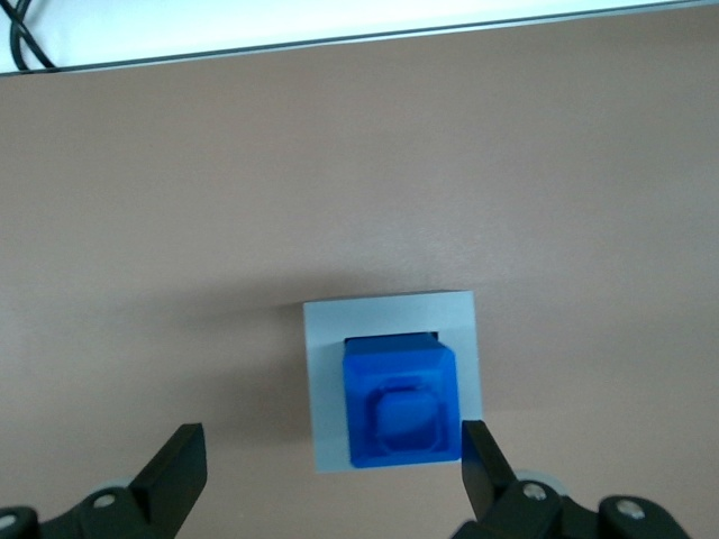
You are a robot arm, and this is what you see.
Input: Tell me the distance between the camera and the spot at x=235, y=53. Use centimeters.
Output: 31.5 centimetres
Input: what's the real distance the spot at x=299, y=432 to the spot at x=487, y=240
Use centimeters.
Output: 18.9 centimetres
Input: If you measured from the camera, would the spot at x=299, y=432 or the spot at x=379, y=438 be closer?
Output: the spot at x=379, y=438
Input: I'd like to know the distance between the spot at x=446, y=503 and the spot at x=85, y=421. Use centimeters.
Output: 25.8 centimetres
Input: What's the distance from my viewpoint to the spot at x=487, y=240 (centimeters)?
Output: 30.9 centimetres
